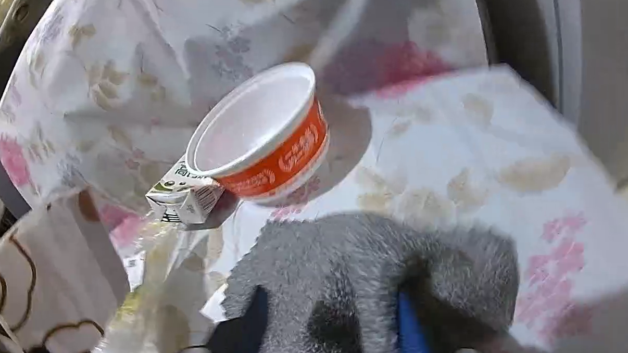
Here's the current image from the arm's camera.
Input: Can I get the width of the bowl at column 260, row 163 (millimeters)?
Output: 107
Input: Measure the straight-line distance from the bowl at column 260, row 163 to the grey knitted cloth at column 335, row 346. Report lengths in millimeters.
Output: 157
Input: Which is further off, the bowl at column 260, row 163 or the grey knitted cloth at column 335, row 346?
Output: bowl
